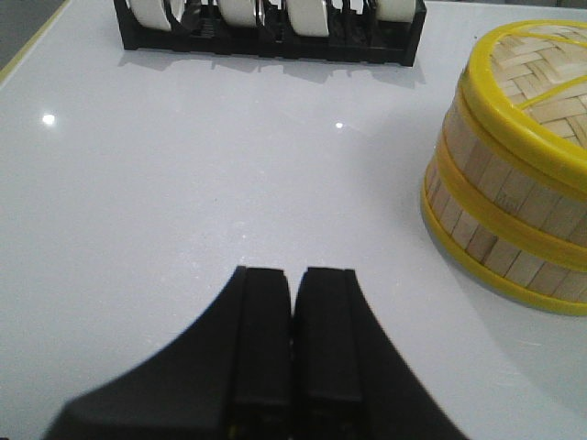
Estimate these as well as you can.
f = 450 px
Estimate how far from the lens pixel [252, 137] is. Answer: 509mm
what depth is pixel [499, 239] at Answer: 352mm
How far apart are pixel [371, 87] and pixel [252, 137] in real space, point to point? Answer: 187mm
